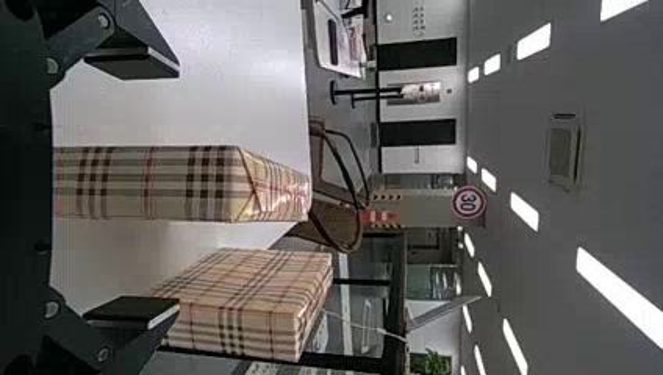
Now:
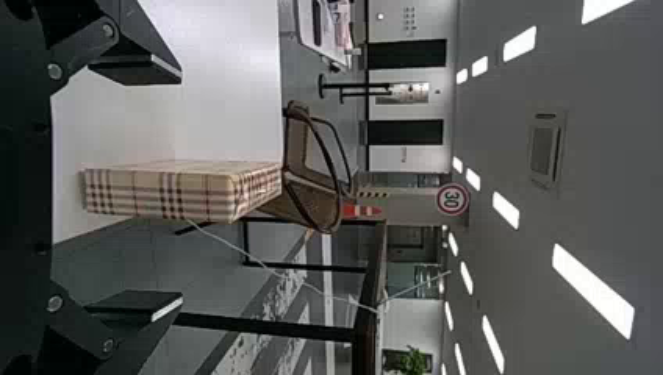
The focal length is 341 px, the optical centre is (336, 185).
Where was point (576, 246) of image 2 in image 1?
[600, 249]
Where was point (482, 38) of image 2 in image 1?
[494, 36]
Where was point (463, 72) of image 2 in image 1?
[475, 71]
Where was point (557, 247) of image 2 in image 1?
[580, 250]
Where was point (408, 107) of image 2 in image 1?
[420, 107]
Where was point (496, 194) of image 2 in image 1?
[513, 195]
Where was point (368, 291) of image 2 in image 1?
[393, 315]
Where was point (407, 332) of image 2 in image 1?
[425, 334]
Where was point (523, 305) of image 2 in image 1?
[545, 309]
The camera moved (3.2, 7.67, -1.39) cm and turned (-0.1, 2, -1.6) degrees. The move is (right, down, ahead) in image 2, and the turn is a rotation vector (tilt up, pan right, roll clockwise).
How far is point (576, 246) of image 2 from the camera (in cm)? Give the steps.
Same point in image 1: (600, 249)
Lens distortion: small
With the camera's turn undone = (600, 249) rotated by (0.1, -2, 1.6) degrees = (580, 254)
Disparity in y = 254 - 246 = 8 px, too small to triangulate
Depth ~ 316.0 cm
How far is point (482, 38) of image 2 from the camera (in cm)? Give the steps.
Same point in image 1: (494, 36)
Lens distortion: small
With the camera's turn undone = (494, 36) rotated by (0.1, -2, 1.6) degrees = (484, 42)
Disparity in y = 42 - 38 = 4 px, too small to triangulate
Depth ~ 665.4 cm
